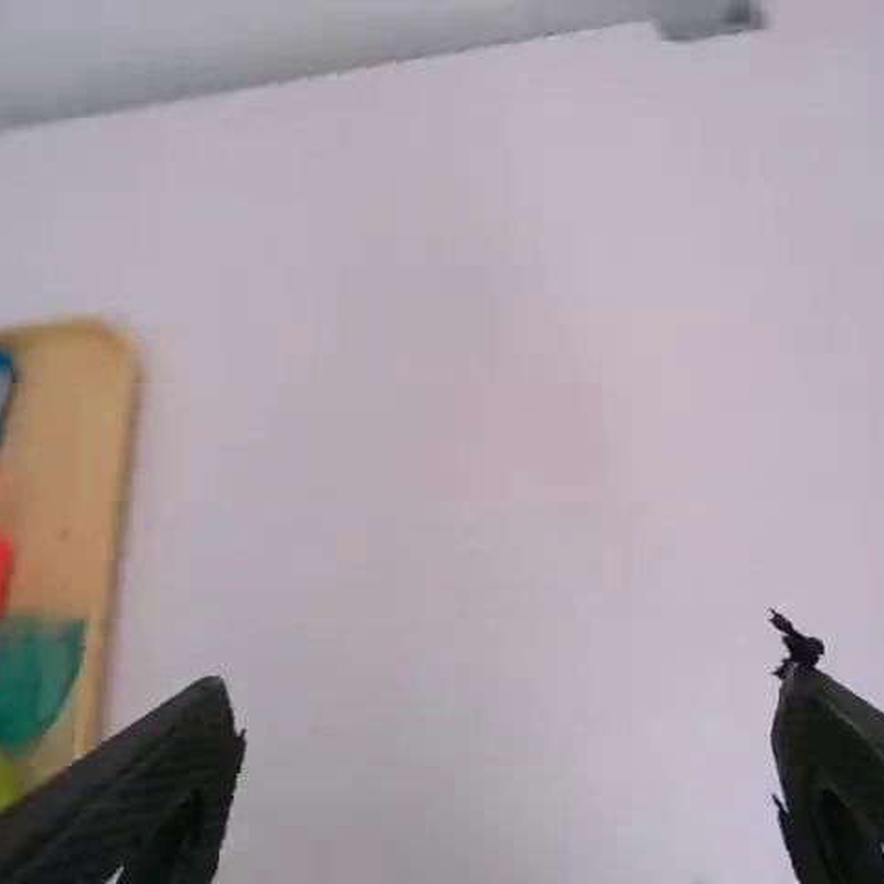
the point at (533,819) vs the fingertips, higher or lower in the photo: lower
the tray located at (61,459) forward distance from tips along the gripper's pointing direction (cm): 19.1
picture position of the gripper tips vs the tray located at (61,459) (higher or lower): lower
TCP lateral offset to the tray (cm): left 18.0
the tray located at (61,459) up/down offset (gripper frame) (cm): down 6.0
